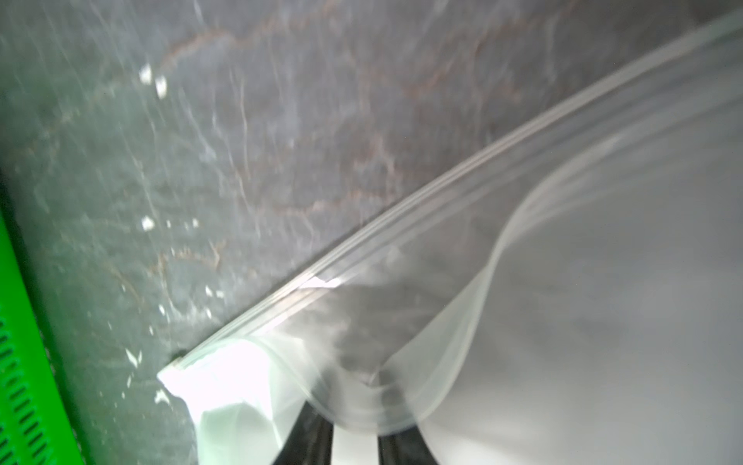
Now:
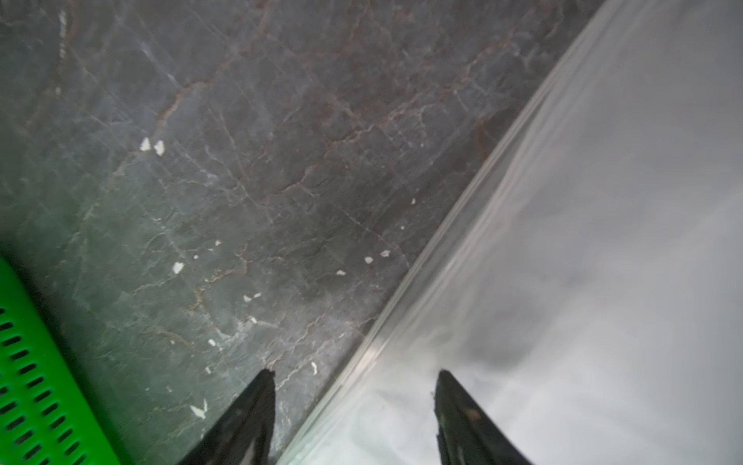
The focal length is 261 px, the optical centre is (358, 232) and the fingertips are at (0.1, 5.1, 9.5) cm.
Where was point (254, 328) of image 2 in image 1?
[206, 321]
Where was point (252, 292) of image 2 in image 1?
[215, 288]
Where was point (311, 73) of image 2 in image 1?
[365, 97]
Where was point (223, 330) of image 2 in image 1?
[176, 305]
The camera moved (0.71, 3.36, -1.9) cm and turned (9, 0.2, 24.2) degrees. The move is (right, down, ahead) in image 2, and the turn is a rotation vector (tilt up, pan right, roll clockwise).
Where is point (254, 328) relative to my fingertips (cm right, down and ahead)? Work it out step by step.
Match in image 1: (206, 321)
Lens distortion: small
With the camera's turn undone = (206, 321) rotated by (-9, -0.2, -24.2) degrees = (255, 431)
Parallax in y = 431 - 328 = 103 px
Pixels from centre = 431 - 232 = 199 px
Depth = (focal length * move down - pixels from centre * move ahead) / parallax = (261 * 3.36 - 199 * (-1.9)) / 103 = (876.96 - (-378.1)) / 103 = 1255.06 / 103 = 12.2 cm
Right of the camera: about -4.9 cm
Down from the camera: about 4.2 cm
From the fingertips = (right, down, depth) - fingertips = (-4.9, 4.2, 12.2) - (0.1, 5.1, 9.5) = (-5.0, -0.9, 2.7) cm
Is that point where the fingertips would close? no
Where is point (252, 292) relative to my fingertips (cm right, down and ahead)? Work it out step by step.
Match in image 1: (215, 288)
Lens distortion: small
With the camera's turn undone = (215, 288) rotated by (-9, -0.2, -24.2) degrees = (251, 391)
Parallax in y = 391 - 292 = 99 px
Pixels from centre = 391 - 232 = 159 px
Depth = (focal length * move down - pixels from centre * move ahead) / parallax = (261 * 3.36 - 159 * (-1.9)) / 99 = (876.96 - (-302.1)) / 99 = 1179.06 / 99 = 11.9 cm
Right of the camera: about -4.8 cm
Down from the camera: about 2.5 cm
From the fingertips = (right, down, depth) - fingertips = (-4.8, 2.5, 11.9) - (0.1, 5.1, 9.5) = (-4.9, -2.6, 2.4) cm
Is that point where the fingertips would close? no
